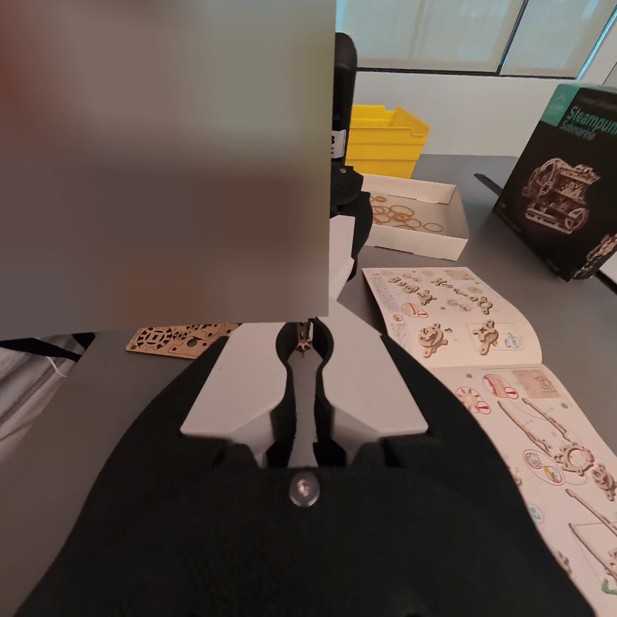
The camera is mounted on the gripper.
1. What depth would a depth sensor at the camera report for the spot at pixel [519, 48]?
215.5 centimetres
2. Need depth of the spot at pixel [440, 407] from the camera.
7.0 centimetres
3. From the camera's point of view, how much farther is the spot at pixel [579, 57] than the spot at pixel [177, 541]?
214.8 centimetres
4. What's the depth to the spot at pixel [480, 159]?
65.2 centimetres
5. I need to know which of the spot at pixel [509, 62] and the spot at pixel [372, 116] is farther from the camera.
the spot at pixel [509, 62]
